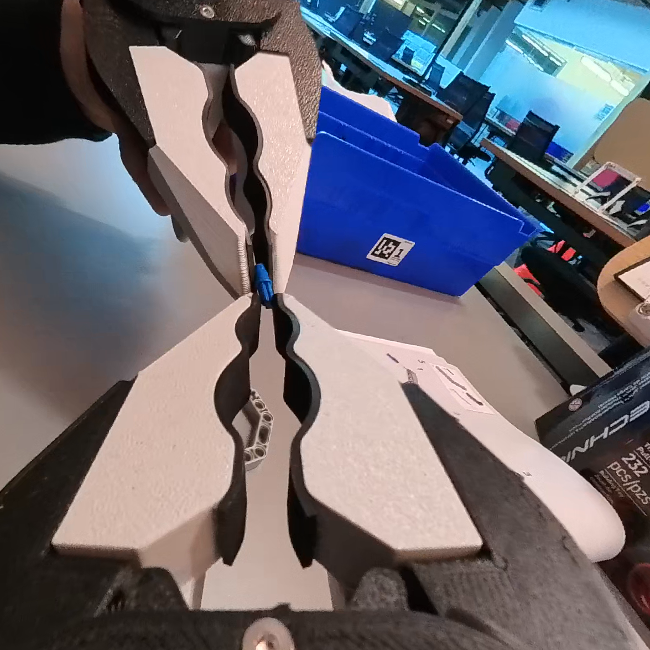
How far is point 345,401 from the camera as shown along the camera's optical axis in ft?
0.30

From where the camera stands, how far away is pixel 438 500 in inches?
2.86

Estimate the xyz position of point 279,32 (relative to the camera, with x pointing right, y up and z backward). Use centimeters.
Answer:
(-2.1, 12.0, -18.5)

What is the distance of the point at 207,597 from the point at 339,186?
0.980 feet

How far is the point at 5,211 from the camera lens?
24.1 cm

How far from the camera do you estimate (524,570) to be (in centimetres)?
6.5

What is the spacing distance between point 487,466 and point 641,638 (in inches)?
10.76

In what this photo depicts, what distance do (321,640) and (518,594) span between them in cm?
2.8

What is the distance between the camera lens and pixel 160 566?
0.06m

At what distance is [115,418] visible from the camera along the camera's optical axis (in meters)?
0.08

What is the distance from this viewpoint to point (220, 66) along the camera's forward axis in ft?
0.62

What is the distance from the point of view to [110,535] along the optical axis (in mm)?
60

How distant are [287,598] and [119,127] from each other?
0.699 ft

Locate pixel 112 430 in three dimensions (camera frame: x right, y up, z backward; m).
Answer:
(-0.040, -0.020, -0.077)
